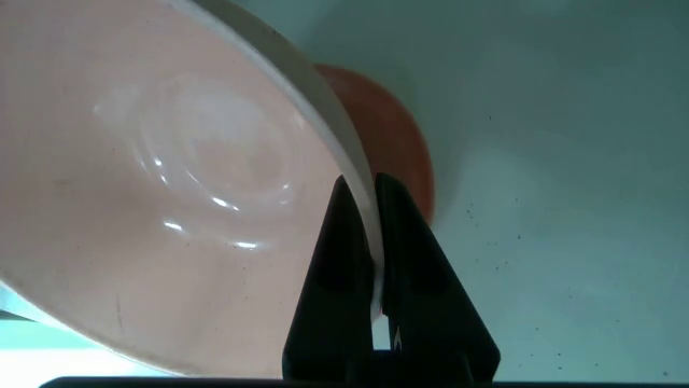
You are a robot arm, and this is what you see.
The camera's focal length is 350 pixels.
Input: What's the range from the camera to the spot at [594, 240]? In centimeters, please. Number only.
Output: 16.1
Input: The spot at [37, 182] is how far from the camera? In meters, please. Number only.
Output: 0.142
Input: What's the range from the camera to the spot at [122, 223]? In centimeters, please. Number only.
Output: 16.1
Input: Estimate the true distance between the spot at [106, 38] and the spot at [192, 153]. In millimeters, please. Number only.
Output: 51
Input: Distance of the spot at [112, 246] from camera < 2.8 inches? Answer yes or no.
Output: no
